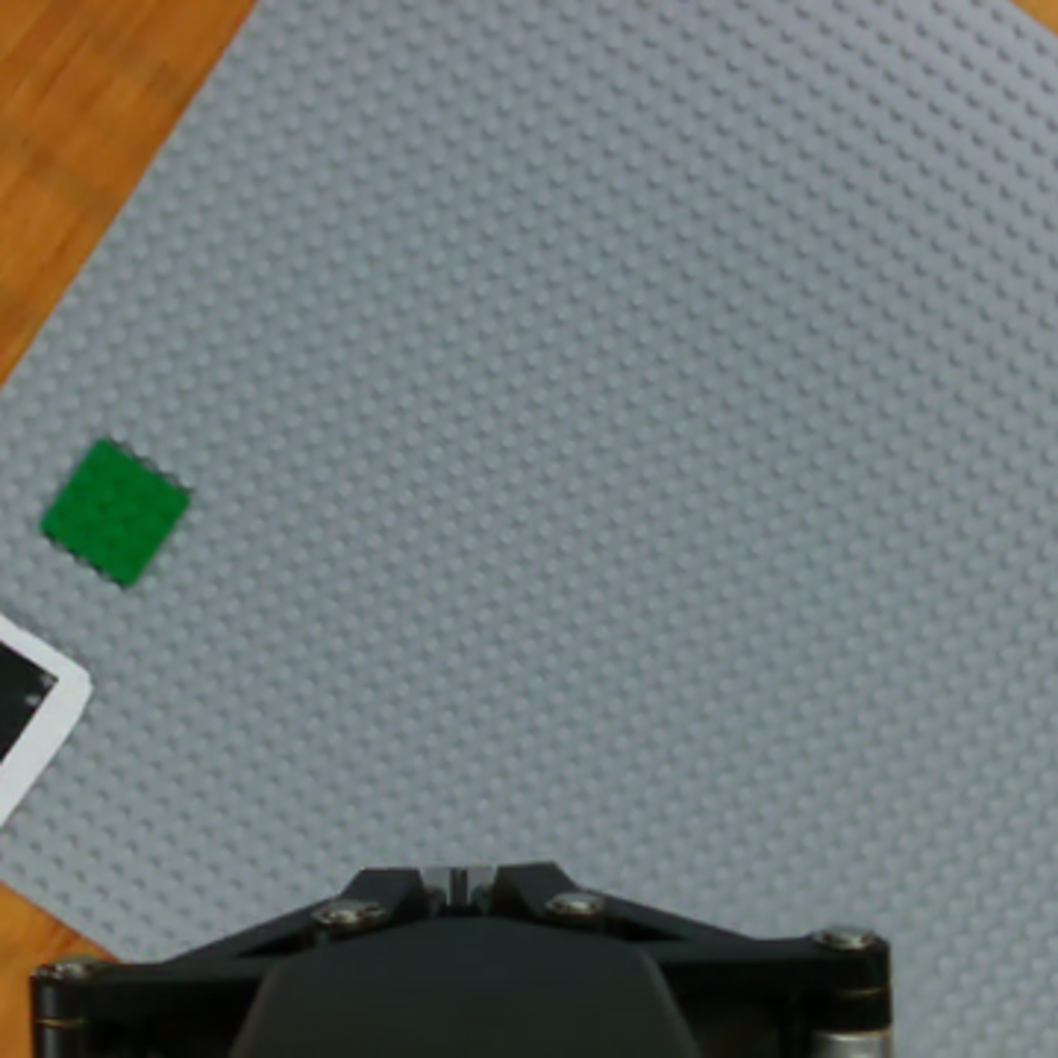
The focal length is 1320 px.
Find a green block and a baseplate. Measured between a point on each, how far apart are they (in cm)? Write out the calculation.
Green block: at (116, 512), depth ≈ 39.2 cm
Baseplate: at (683, 342), depth ≈ 39.3 cm
Gap in the image plane ≈ 17.5 cm
Depth gap = 39.3 - 39.2 = 0.1 cm
Total distance = √(gap in the image plane² + depth gap²) = √(17.5² + 0.1²) = 17.5 cm
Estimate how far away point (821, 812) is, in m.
0.405
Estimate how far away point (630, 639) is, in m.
0.400
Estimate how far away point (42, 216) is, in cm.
38.7
